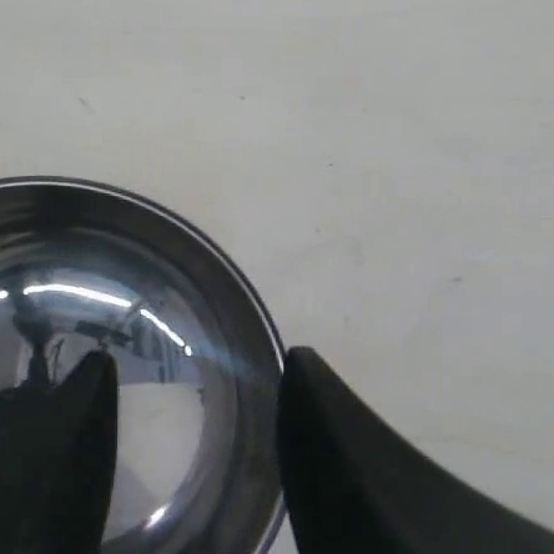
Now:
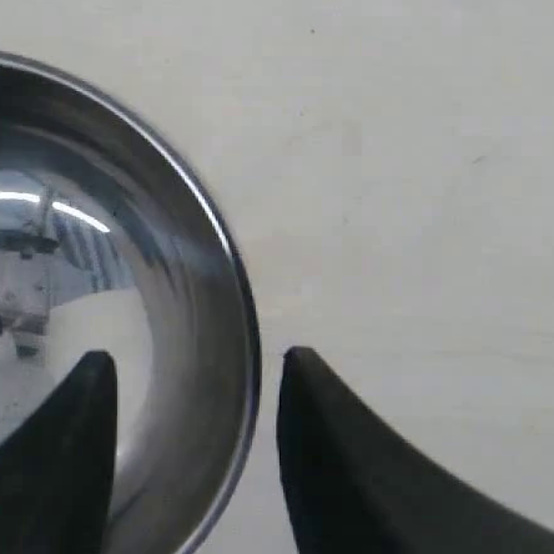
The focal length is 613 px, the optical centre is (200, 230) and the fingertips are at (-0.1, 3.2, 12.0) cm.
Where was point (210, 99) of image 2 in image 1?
[245, 207]
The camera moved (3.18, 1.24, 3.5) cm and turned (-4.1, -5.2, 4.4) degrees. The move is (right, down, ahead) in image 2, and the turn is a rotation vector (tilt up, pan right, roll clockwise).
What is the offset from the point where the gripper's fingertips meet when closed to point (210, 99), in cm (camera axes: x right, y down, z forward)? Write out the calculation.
Same point in image 1: (245, 207)
Lens distortion: small
Without the rotation = (245, 207) rotated by (4.1, 5.2, -4.4) degrees = (298, 157)
Disparity in x = 298 - 210 = 88 px
Pixels from centre = 298 - 200 = 98 px
Depth = (focal length × move right - pixels from centre × move ahead) / disparity = (613 × 3.18 - 98 × 3.5) / 88 = (1949.34 - 343) / 88 = 1606.34 / 88 = 18.3 cm
Right of the camera = (x - centre x) × depth / focal length = (210 - 200) × 18.3 / 613 = 0.3 cm
Down from the camera = (y - centre y) × depth / focal length = (99 - 230) × 18.3 / 613 = -3.9 cm
Offset = (right, down, depth) - fingertips = (0.3, -3.9, 18.3) - (-0.1, 3.2, 12.0) = (0.4, -7.1, 6.3) cm
Between the fingers? no
